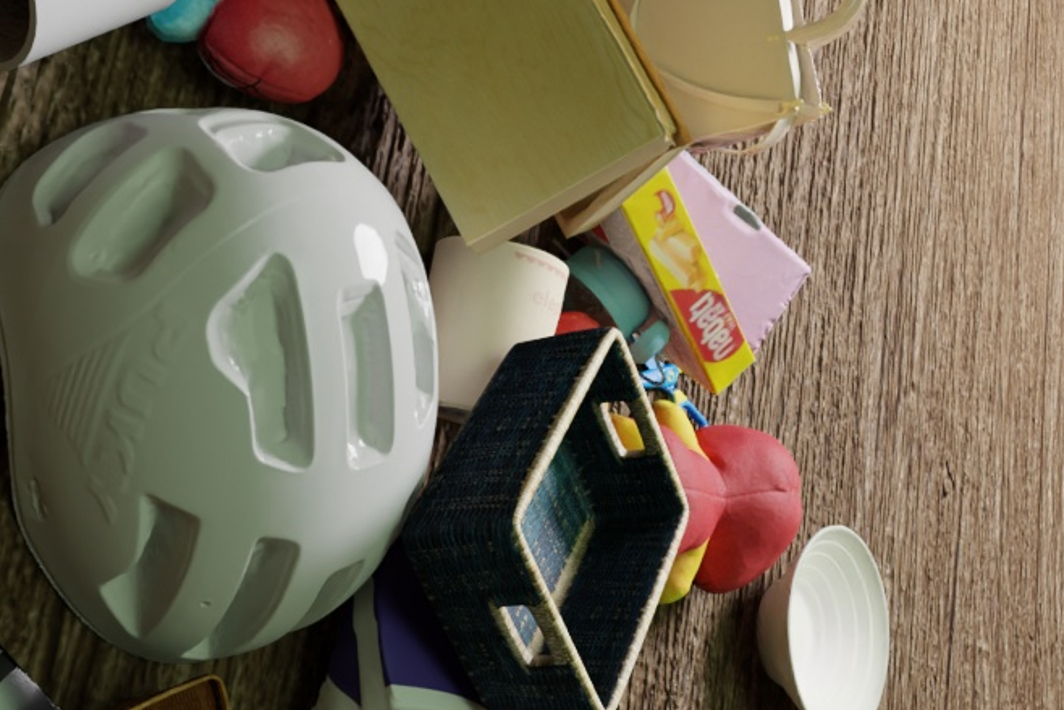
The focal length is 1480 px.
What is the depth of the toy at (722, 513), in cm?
107.7
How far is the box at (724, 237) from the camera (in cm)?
112.7
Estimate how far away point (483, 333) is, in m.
0.89
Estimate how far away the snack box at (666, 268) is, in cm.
101.3
